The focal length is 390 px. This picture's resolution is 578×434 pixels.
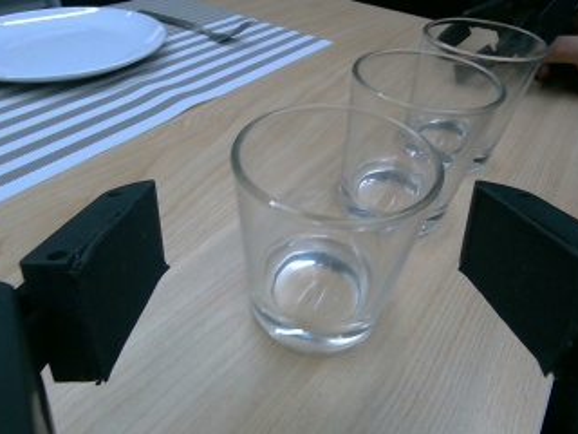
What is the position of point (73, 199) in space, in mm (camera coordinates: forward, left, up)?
(241, 133, 11)

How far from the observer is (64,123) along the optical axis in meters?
0.304

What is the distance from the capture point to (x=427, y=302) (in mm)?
196

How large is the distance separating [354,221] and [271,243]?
3.0 cm

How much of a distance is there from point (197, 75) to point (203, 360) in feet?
0.969

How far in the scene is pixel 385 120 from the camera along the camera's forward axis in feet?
0.518

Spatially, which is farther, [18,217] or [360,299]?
[18,217]

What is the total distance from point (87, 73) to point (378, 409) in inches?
13.48

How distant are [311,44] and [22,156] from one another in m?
0.325

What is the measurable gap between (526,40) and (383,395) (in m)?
0.231

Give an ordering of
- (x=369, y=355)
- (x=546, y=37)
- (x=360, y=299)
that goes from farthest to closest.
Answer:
1. (x=546, y=37)
2. (x=369, y=355)
3. (x=360, y=299)

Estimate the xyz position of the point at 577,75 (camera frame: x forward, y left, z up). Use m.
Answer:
(0.403, -0.300, 0.148)

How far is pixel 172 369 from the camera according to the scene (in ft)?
0.543

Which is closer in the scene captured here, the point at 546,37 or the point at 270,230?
the point at 270,230

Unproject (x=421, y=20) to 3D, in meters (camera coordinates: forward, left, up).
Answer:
(0.551, -0.188, 0.277)

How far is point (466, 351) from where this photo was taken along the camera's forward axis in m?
0.178

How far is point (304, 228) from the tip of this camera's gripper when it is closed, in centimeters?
1.3

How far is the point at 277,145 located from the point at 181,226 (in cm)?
9.4

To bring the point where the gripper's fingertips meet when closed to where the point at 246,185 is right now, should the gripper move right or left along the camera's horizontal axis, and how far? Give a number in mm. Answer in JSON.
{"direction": "left", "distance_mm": 19}

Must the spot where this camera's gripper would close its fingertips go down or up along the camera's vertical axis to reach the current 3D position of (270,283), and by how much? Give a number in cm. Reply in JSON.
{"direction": "down", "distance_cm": 2.9}

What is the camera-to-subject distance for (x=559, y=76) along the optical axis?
0.406 meters

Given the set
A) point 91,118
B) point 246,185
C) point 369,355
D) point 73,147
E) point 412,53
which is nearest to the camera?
point 246,185

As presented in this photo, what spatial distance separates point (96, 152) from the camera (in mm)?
278

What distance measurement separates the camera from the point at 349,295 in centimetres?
14.3

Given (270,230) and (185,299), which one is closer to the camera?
(270,230)

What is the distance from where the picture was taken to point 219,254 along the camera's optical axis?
214 millimetres

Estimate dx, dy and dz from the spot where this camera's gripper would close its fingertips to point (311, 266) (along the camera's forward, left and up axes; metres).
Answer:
(0.023, -0.002, -0.021)
